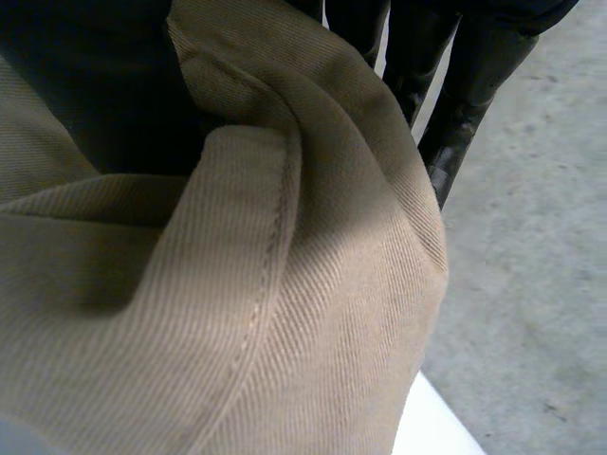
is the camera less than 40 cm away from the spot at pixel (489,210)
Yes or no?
no

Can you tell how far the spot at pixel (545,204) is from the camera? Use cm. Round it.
about 53 cm

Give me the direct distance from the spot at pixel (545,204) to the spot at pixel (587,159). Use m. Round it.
about 0.08 m

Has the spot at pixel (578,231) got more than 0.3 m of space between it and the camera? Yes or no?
yes

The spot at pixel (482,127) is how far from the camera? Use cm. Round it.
about 57 cm

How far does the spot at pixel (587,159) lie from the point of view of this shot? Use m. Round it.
about 0.52 m

